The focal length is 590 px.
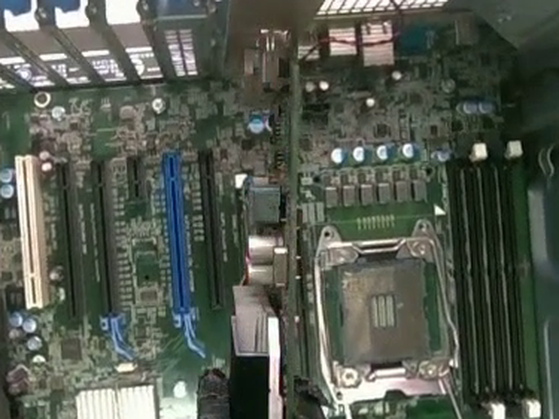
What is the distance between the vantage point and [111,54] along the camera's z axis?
279mm

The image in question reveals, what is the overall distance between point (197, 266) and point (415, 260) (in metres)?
0.127

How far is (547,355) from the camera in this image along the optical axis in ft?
1.152

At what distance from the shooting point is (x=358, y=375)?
1.132ft

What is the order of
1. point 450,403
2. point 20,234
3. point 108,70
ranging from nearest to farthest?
point 108,70, point 20,234, point 450,403

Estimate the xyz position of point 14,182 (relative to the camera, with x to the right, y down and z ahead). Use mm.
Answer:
(-152, -16, 326)

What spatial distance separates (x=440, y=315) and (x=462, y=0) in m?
0.175

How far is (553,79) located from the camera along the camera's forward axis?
1.053 feet

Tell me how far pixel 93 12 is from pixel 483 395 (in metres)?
0.293

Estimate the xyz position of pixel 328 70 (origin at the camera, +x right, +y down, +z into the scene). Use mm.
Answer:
(28, -81, 349)

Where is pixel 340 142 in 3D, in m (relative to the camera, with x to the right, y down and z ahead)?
(0.035, -0.039, 0.350)

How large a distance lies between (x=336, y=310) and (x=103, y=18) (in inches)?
8.12

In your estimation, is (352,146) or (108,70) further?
(352,146)

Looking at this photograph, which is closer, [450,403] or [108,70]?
[108,70]

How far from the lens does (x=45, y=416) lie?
1.081ft

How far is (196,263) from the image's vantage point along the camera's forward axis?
0.339 metres

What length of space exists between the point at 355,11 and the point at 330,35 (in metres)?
0.018

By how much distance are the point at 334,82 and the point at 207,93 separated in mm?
75

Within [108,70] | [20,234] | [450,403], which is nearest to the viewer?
[108,70]

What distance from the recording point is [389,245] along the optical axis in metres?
0.347

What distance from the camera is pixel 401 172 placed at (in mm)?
352

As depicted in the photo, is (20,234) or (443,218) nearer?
(20,234)

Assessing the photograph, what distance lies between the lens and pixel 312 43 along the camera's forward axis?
0.332 m
